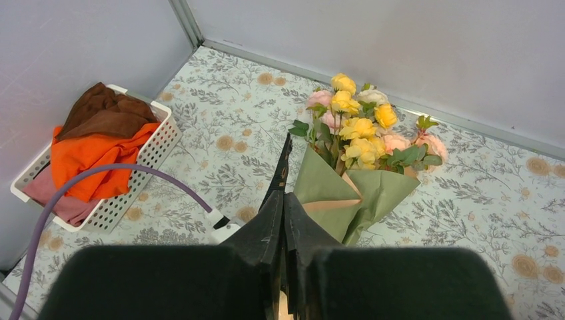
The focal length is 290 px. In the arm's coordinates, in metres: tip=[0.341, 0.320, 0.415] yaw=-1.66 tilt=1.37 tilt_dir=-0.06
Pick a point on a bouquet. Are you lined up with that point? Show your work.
Bouquet: pixel (362, 161)
Where the gripper would land if lowered vertically: (313, 282)
Offset right in the picture ≈ 0.100 m
Offset up in the picture ≈ 0.197 m
Picture right, in the arm's axes = (cos(yaw), sin(yaw)) = (cos(-1.66), sin(-1.66)) = (-0.089, -0.996)
Picture up, in the arm's axes = (-sin(yaw), cos(yaw)) = (0.996, -0.089)
Move = offset right · picture right + offset up · picture up = 0.100 · (-0.089, -0.996) + 0.197 · (0.996, -0.089) = (0.187, -0.117) m
New position = tip + move = (0.341, 0.320) + (0.187, -0.117) = (0.528, 0.203) m
Length of the move = √(0.187² + (-0.117)²) = 0.221 m
Lined up (within 0.02 m)? 0.221 ≥ 0.02, so no
